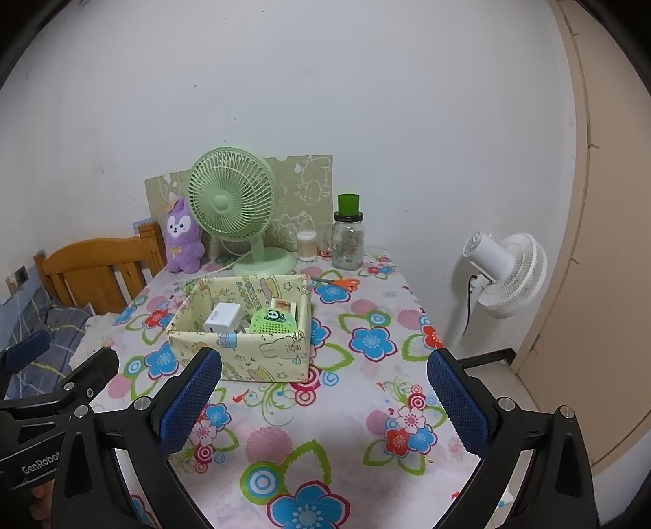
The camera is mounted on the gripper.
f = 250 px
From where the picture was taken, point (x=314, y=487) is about 8.1 inches away.
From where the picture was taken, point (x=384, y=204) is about 27.8 inches away.
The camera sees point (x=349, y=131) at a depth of 23.6 inches.
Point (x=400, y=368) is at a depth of 14.0 inches.
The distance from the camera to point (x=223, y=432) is 10.3 inches.
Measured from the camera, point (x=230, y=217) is 19.2 inches away.
